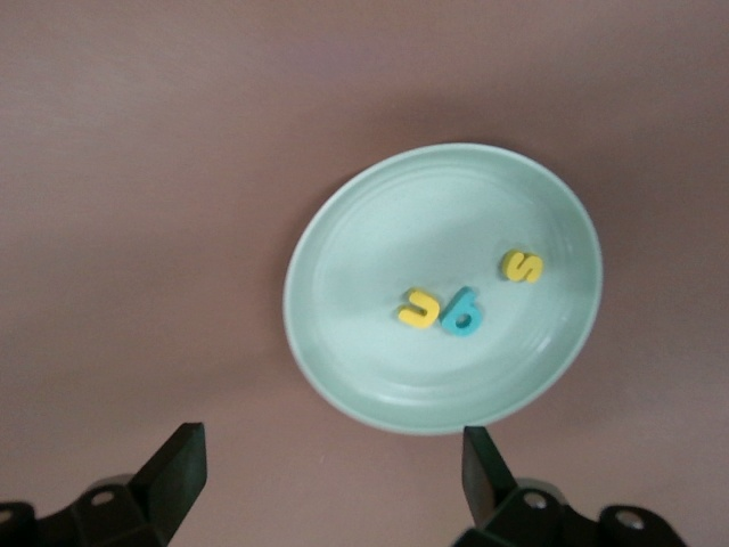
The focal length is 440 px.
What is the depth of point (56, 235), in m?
0.27
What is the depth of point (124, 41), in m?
0.23
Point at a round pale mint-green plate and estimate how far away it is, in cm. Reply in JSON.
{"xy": [342, 285], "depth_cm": 28.9}
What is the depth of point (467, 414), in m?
0.32
